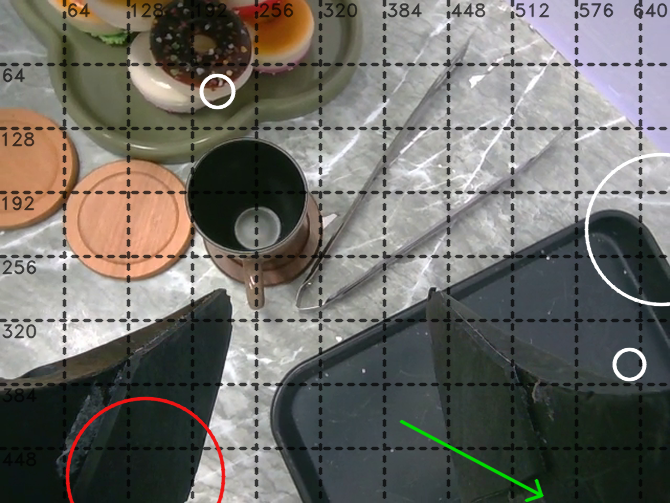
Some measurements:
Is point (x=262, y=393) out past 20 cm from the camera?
yes
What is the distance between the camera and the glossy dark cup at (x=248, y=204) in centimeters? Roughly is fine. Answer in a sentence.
The scene depth at the glossy dark cup at (x=248, y=204) is 30 cm.
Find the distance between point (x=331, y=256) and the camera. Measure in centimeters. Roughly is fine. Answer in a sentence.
Judging by eye, point (x=331, y=256) is 32 cm from the camera.
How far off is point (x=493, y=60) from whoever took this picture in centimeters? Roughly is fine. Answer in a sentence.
Point (x=493, y=60) lies at roughly 38 cm from the camera.
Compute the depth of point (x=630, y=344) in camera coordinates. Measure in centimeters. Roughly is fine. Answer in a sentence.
The range from the camera to point (x=630, y=344) is 35 cm.
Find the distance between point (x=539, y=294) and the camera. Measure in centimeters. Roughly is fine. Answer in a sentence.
Point (x=539, y=294) sits 34 cm from the camera.
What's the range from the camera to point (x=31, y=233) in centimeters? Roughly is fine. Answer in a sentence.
The estimated depth of point (x=31, y=233) from the camera is 29 cm.
